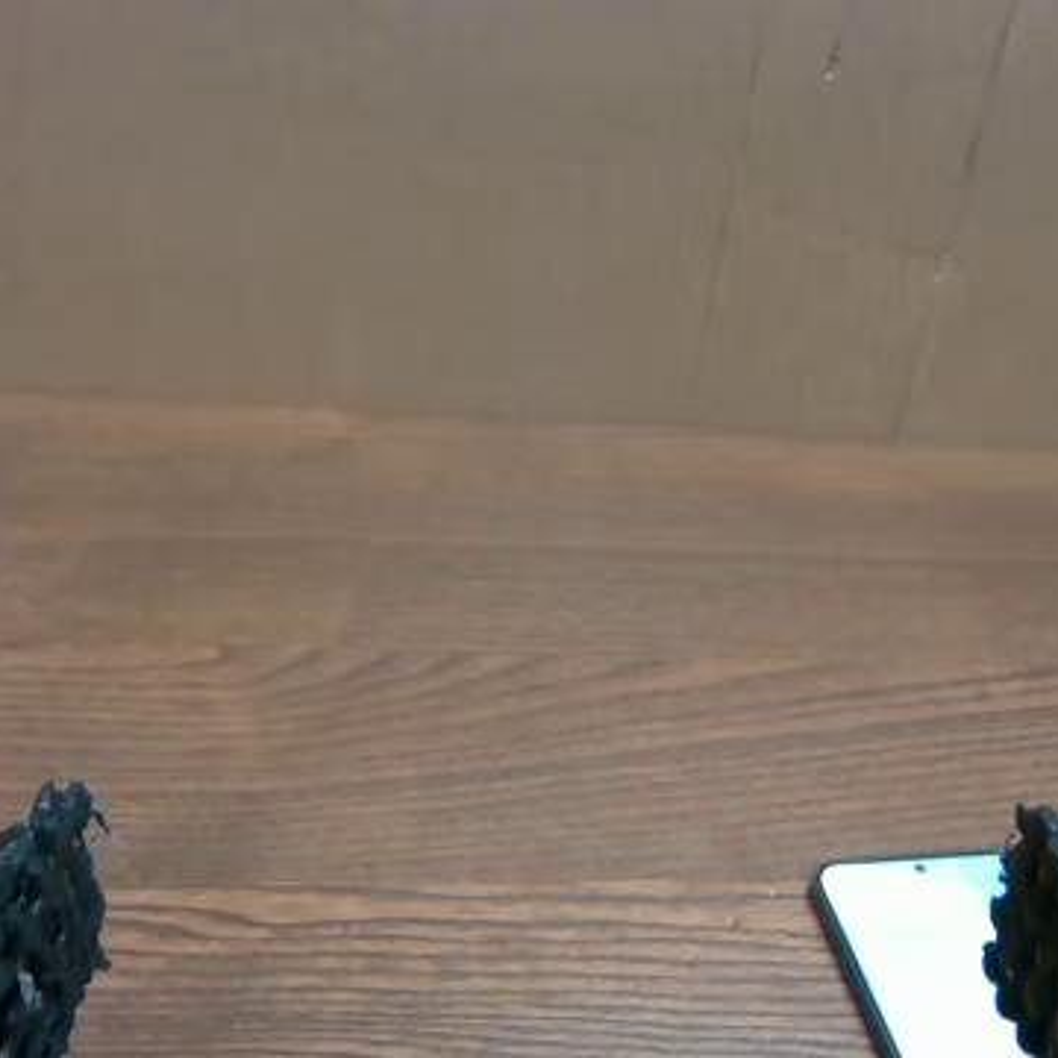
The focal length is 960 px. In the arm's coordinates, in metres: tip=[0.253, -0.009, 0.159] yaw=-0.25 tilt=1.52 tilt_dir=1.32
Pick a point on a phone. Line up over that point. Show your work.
Phone: at (900, 909)
Going straight down, the gripper lands: below the image
Error right in the image ≈ 0.125 m
Error up in the image ≈ 0.137 m
Image right, in the arm's axes = (cos(yaw), sin(yaw)) = (cos(-0.25), sin(-0.25)) = (0.969, -0.247)
Image up, in the arm's axes = (-sin(yaw), cos(yaw)) = (0.247, 0.969)
Move = error right · image right + error up · image up = 0.125 · (0.969, -0.247) + 0.137 · (0.247, 0.969) = (0.155, 0.102) m
Target = tip + move = (0.253, -0.009) + (0.155, 0.102) = (0.408, 0.093) m
Distance to move = √(0.155² + 0.102²) = 0.186 m
Lined up already (within 0.02 m)? 0.186 ≥ 0.02, so no
